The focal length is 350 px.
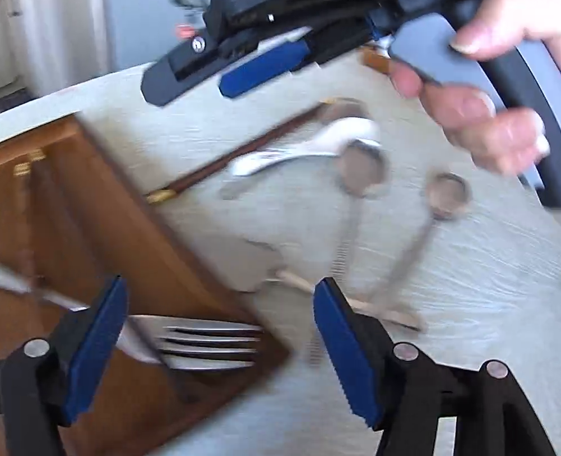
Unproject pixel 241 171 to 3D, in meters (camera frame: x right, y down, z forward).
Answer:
(-0.030, -0.044, 0.262)

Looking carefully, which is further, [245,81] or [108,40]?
[108,40]

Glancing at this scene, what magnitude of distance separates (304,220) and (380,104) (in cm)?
23.3

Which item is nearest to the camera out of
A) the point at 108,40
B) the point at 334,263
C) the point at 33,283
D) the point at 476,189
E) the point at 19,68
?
the point at 33,283

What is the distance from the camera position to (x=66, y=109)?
1.031 ft

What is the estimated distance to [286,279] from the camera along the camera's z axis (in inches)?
7.87

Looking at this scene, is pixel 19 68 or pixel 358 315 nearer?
pixel 358 315

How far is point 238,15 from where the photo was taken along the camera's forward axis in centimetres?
8.3

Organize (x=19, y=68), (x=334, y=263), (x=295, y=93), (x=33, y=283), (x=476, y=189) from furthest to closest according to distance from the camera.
(x=19, y=68)
(x=295, y=93)
(x=476, y=189)
(x=334, y=263)
(x=33, y=283)

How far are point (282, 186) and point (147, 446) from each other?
0.199m

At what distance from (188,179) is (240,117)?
0.372 feet

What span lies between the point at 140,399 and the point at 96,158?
0.184 metres

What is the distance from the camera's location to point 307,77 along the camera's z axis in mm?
419

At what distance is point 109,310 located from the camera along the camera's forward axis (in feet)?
0.293

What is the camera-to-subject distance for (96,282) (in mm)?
170

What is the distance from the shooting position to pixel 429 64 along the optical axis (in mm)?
112

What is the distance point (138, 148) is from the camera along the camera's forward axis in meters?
0.273

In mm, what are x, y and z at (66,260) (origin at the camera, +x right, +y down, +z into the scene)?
(-125, 22, 175)

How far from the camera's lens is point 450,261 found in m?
0.224

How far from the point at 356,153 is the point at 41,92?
1500 mm

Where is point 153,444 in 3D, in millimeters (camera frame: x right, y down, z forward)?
(-42, 81, 102)

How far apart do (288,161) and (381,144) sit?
103 millimetres

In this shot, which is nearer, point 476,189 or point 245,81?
point 245,81
